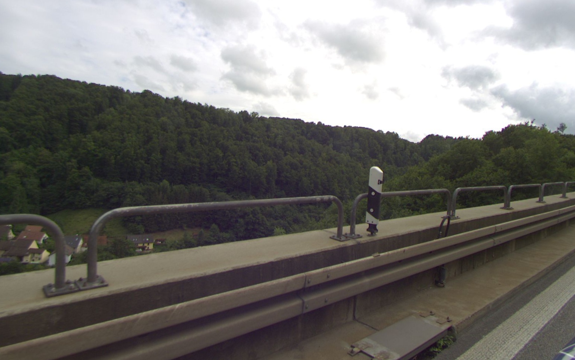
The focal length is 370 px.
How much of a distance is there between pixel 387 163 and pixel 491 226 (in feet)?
8.69

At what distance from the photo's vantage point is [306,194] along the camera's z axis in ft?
10.1

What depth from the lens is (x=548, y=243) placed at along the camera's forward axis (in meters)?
7.34

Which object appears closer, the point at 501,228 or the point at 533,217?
the point at 501,228

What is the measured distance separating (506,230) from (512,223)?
0.46 feet

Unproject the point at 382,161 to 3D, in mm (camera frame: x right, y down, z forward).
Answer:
(938, -172, 3667)

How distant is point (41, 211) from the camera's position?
1809mm

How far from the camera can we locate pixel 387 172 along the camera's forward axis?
3736 mm

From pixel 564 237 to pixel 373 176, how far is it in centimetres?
679

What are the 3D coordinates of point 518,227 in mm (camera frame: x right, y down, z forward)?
(3777, 746, 6183)

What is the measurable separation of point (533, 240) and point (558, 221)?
1.30 m

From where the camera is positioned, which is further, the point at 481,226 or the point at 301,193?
the point at 481,226

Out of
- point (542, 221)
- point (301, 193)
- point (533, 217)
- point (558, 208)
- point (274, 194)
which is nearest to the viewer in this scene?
point (274, 194)

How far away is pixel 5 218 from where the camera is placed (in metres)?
1.71

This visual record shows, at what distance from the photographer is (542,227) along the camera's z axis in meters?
7.14

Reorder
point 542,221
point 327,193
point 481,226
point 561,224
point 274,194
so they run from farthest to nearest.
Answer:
point 561,224, point 542,221, point 481,226, point 327,193, point 274,194

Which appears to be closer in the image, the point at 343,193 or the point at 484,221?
the point at 343,193

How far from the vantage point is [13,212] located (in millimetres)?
1731

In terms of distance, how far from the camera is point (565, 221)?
30.3 ft

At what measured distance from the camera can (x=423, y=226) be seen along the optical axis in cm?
8134

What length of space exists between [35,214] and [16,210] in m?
0.08

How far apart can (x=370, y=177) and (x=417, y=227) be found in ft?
270

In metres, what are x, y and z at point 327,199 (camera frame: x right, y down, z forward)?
(0.37, 0.17, 3.41)
